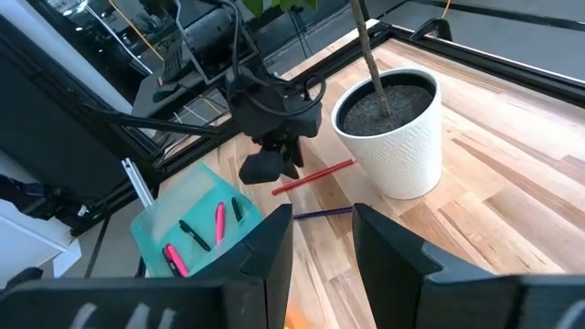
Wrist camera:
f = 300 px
Query: right of the claw: the plant pot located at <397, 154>? Answer in JSON.
Result: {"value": true}
Query: right of the claw: the red pencil located at <342, 164>? Answer in JSON.
Result: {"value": true}
Query: Along the approach direction, how far must the gripper still advance to reach the plant pot (cm)? Answer in JSON.
Result: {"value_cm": 22.4}
